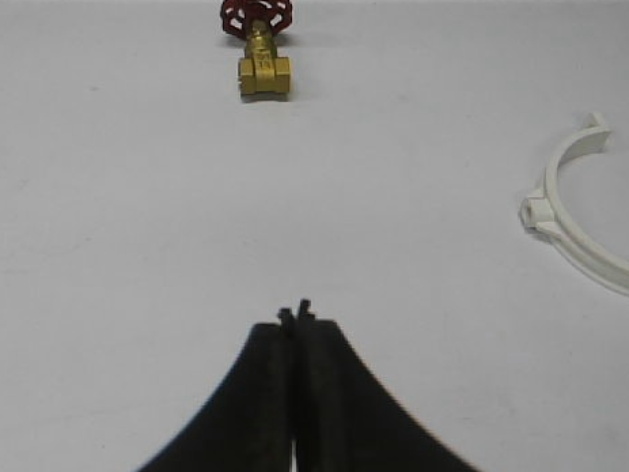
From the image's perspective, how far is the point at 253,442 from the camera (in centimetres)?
8.1

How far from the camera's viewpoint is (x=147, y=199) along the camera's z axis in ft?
1.303

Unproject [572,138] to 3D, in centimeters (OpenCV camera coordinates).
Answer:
(16.5, -6.3, 43.4)

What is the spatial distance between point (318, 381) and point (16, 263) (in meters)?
0.311

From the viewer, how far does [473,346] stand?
0.361 meters

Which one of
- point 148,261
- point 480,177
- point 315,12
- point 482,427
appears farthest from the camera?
point 315,12

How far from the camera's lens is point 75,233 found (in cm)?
37.8

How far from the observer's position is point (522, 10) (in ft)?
1.785

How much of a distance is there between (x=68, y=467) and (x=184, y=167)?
0.610 ft

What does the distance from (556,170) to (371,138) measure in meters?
0.117

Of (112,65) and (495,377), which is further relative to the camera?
(112,65)

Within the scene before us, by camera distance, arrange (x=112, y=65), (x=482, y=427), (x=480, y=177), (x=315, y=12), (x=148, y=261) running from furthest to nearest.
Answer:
1. (x=315, y=12)
2. (x=112, y=65)
3. (x=480, y=177)
4. (x=148, y=261)
5. (x=482, y=427)

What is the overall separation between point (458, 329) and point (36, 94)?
12.18 inches

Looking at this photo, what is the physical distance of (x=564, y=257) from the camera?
1.316 ft

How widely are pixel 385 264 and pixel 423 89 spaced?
15.7 cm

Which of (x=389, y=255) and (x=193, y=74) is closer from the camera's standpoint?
(x=389, y=255)

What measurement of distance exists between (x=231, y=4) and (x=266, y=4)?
2.5 cm

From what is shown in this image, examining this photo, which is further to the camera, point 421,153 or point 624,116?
point 624,116

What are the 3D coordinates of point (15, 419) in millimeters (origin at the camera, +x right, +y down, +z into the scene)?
(-141, 86, 314)

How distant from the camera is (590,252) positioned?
1.269ft

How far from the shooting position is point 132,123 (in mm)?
432

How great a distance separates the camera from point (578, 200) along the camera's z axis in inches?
16.87

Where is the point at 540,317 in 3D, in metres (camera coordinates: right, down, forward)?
(0.124, 0.045, 0.375)
